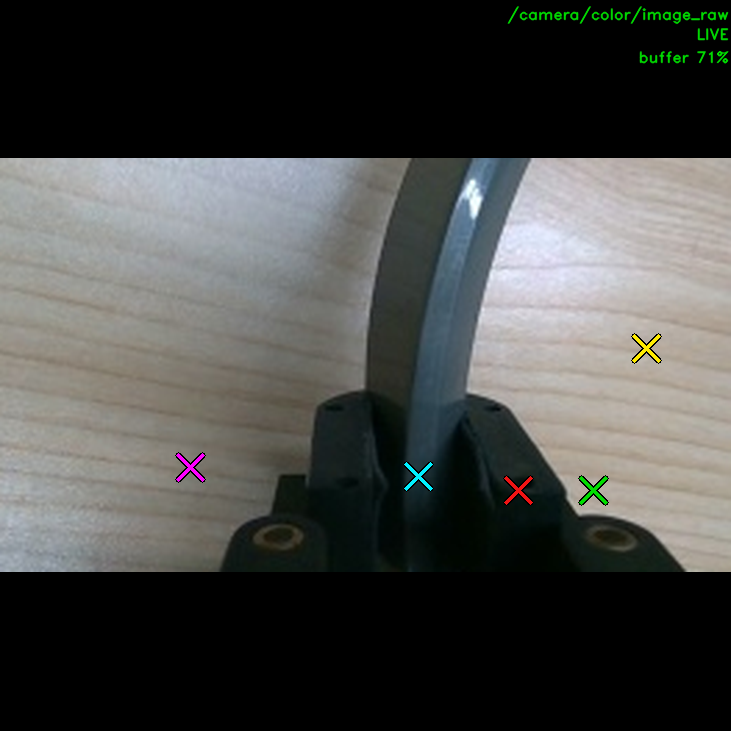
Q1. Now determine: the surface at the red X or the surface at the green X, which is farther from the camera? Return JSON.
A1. {"result": "surface at the green X"}

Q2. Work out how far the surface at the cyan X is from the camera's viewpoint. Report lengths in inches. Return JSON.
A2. {"result_in": 3.5}

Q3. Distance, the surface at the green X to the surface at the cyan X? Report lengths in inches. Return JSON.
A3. {"result_in": 3.2}

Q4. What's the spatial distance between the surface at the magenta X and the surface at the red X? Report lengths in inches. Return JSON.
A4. {"result_in": 2.6}

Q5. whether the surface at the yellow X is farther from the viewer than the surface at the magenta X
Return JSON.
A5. {"result": true}

